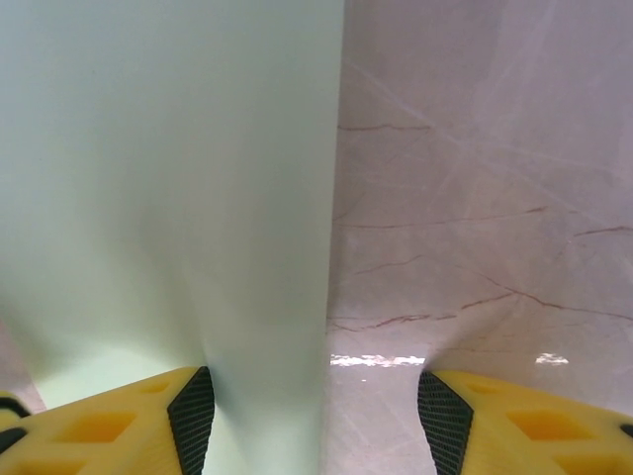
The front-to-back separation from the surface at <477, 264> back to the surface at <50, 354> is 3.7 cm.
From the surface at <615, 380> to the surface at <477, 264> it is 4.2 cm.
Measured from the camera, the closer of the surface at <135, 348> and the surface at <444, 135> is the surface at <444, 135>.
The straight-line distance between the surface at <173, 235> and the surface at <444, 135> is 5.4 cm.
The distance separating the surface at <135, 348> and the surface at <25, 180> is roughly 4.8 cm.
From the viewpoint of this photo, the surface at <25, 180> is 7.8 cm away.
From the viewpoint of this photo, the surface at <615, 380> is 8.0 cm away.
